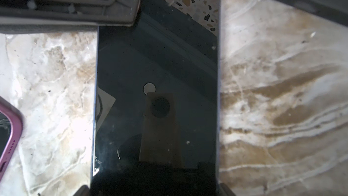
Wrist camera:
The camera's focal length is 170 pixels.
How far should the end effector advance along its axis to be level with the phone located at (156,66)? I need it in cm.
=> 3.3 centimetres or so.
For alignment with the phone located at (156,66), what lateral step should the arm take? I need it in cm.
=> 0.3 centimetres right or so.
